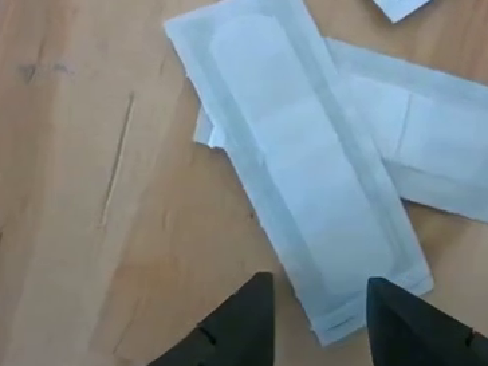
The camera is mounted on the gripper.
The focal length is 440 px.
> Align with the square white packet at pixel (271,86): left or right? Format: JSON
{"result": "left"}
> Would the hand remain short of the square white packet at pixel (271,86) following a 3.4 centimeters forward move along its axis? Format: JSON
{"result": false}
